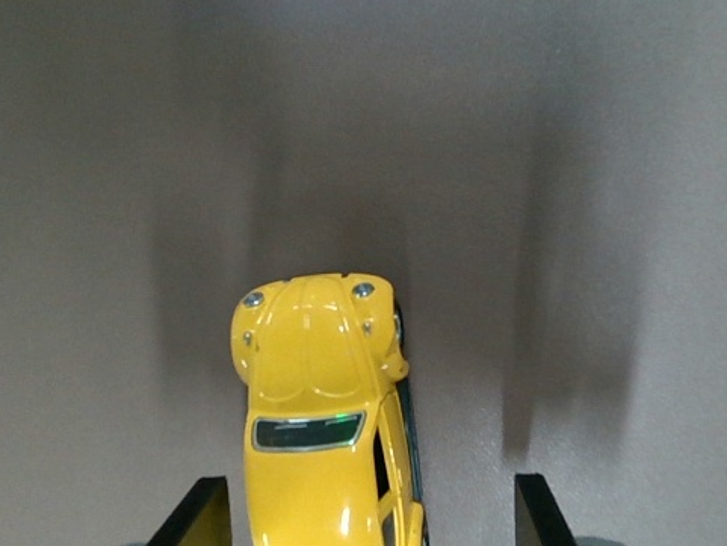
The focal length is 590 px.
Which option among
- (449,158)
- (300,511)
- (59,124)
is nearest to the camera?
(300,511)

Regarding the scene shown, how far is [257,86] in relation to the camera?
17.4 cm

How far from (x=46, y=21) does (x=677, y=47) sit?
184 mm

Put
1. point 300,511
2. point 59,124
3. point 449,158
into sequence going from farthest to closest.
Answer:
point 59,124 > point 449,158 > point 300,511

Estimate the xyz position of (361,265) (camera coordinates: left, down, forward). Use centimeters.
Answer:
(0.0, -0.2, 17.4)

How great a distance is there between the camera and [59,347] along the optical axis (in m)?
0.20

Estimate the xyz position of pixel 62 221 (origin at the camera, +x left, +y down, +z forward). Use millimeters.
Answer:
(94, -16, 190)

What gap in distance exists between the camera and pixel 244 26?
0.17 m

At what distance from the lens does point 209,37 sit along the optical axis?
0.18 m

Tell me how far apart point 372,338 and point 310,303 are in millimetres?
18

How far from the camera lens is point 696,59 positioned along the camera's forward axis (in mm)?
149

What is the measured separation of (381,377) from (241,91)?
0.09 m

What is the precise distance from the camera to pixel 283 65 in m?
0.17

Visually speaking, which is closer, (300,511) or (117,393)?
(300,511)

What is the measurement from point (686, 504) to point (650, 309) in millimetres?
59

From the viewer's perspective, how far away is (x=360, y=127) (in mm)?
170

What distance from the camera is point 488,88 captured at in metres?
0.16

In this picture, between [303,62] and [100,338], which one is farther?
[100,338]

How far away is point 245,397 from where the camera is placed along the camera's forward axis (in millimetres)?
184

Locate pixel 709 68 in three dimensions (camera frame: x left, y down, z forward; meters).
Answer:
(-0.093, -0.055, 0.149)

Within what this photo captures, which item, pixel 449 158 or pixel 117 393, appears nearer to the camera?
pixel 449 158

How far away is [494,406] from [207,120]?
12.0 centimetres

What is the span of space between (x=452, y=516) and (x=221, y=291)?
98mm
